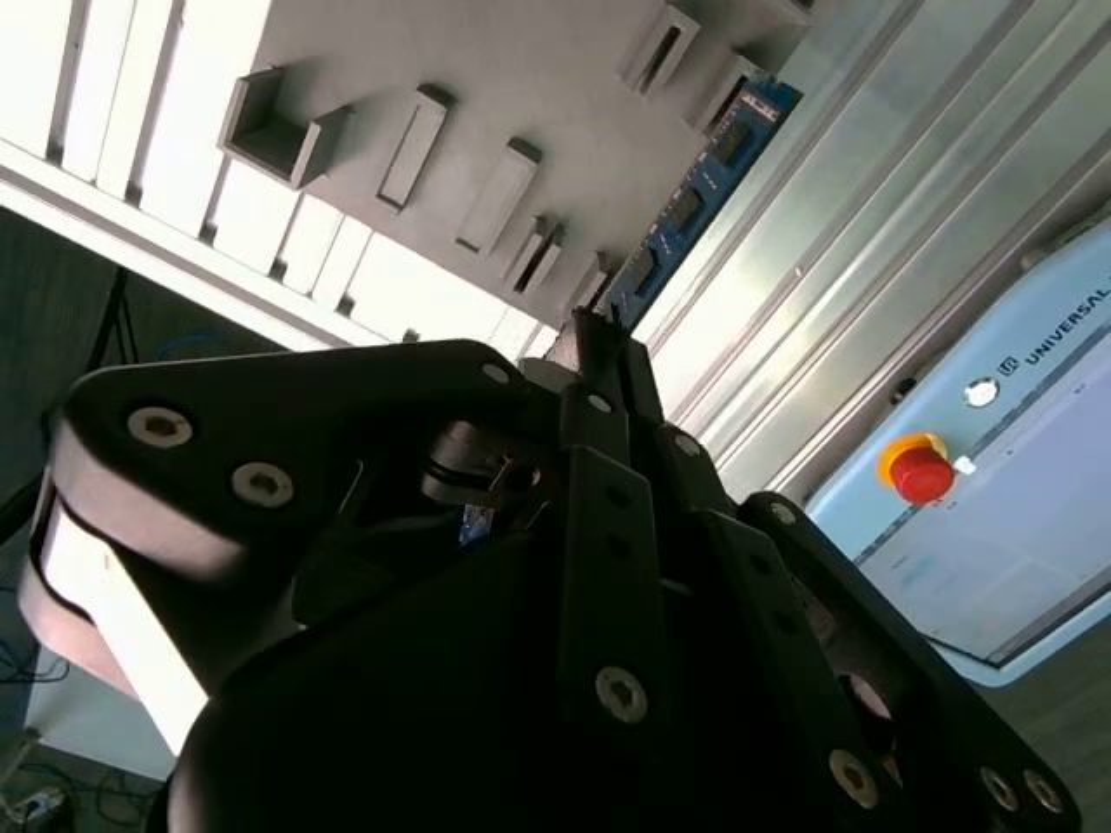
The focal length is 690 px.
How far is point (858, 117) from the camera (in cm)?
31.9
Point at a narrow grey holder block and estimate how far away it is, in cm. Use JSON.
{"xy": [290, 151], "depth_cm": 31.7}
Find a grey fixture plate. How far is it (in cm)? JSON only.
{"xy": [526, 68], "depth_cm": 30.8}
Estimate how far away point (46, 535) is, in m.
0.082
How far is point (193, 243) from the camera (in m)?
0.365
